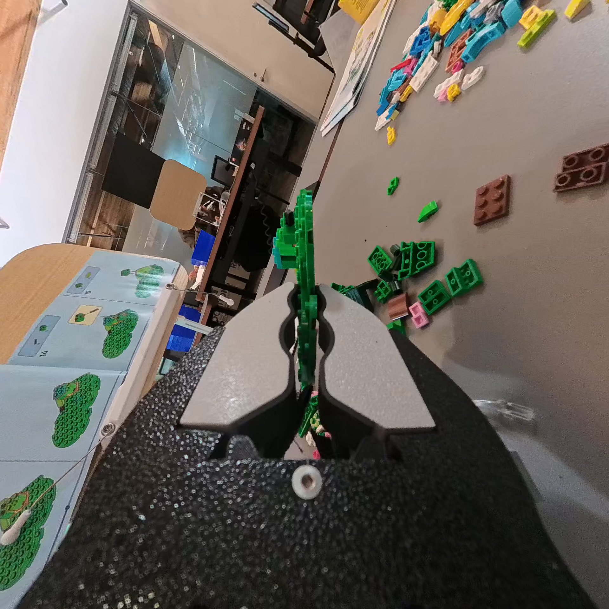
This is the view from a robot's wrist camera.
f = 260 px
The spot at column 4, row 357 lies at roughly 28.1 centimeters from the camera.
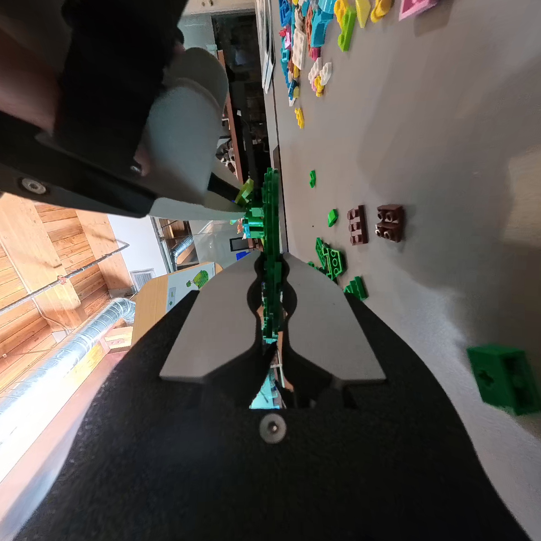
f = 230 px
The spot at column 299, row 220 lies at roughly 34.1 centimeters from the camera.
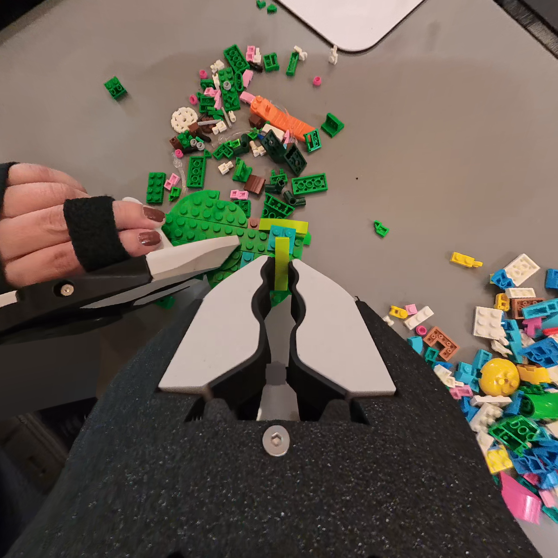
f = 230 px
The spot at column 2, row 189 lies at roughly 12.5 centimeters from the camera.
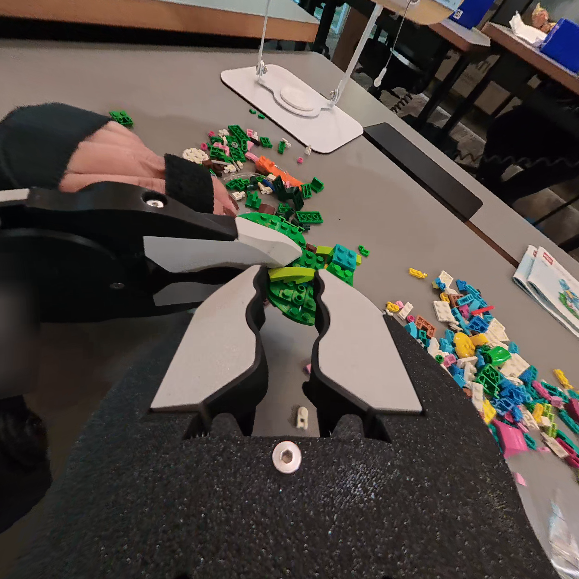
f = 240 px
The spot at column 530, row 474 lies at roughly 21.8 centimeters from the camera.
